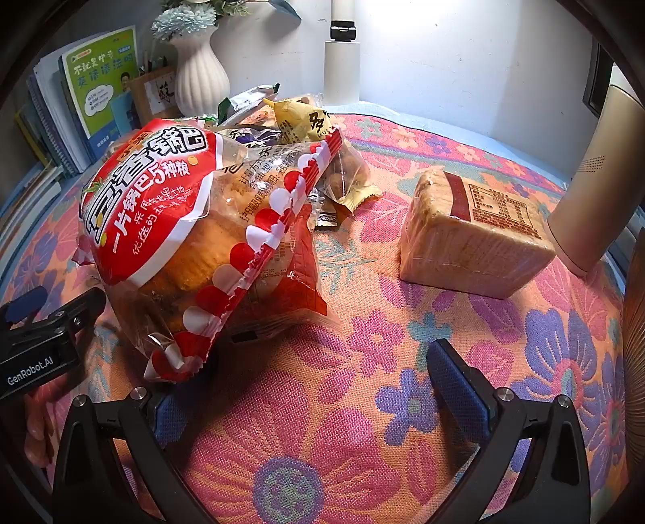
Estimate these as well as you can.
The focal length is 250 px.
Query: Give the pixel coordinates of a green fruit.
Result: I can't tell, because I don't see any green fruit.
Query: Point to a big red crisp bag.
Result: (194, 226)
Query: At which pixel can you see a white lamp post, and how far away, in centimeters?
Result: (342, 61), 22.5 centimeters
